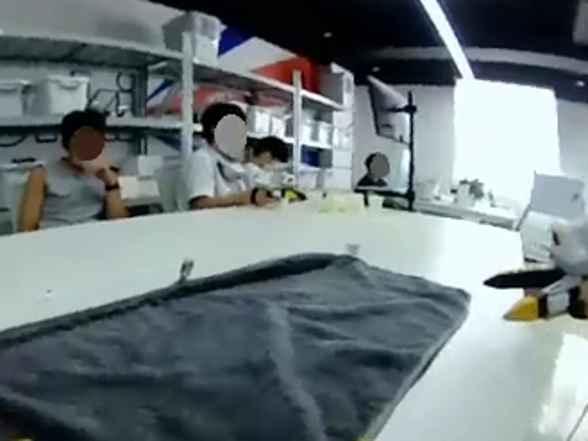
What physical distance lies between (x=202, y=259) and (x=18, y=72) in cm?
281.1

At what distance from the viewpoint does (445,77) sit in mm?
5732

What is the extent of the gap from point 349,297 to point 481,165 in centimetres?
592.7

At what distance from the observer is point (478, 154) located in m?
5.570

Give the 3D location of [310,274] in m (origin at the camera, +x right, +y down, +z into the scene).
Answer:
(0.028, 0.089, 0.629)

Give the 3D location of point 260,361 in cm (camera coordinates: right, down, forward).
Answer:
(-2.8, 12.5, 31.8)

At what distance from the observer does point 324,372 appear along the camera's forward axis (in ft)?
1.025

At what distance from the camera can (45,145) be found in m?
2.511

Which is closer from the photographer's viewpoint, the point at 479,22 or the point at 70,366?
the point at 70,366

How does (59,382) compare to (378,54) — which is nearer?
(59,382)

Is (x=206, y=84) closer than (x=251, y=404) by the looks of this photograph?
No

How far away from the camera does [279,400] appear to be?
0.261 meters

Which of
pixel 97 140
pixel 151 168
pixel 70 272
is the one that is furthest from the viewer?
pixel 151 168

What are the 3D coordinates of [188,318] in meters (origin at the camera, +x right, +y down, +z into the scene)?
(-0.116, 0.108, 0.395)

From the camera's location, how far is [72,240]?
812mm

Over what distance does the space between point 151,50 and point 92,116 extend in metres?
1.419

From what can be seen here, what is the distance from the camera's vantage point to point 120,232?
0.930 metres

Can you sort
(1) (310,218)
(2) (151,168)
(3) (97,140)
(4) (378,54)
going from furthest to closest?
(4) (378,54) > (2) (151,168) > (3) (97,140) > (1) (310,218)

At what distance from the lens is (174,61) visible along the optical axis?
3.191 meters

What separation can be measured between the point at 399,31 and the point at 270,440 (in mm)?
6023

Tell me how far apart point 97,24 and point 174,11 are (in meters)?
1.026

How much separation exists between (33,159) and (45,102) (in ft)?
1.343

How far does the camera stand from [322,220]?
4.412 feet
